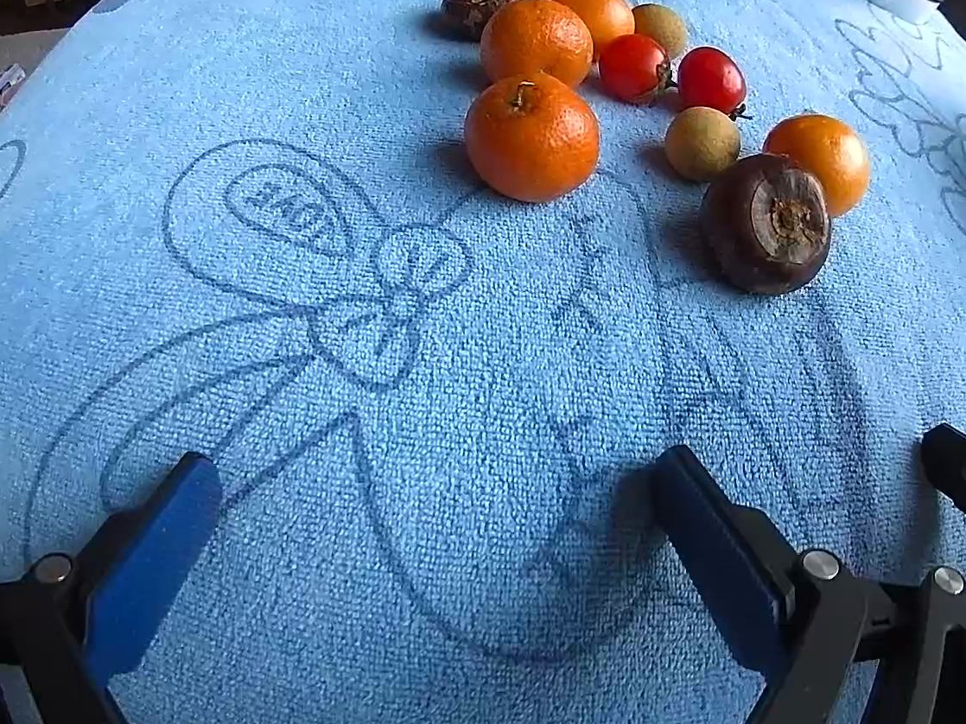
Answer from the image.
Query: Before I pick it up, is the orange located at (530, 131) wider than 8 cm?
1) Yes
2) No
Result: 2
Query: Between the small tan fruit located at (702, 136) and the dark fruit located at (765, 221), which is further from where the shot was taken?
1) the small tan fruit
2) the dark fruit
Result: 1
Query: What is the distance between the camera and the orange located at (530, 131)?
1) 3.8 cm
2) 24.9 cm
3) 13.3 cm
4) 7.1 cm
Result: 3
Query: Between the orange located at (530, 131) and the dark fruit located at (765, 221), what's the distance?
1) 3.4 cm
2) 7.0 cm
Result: 2
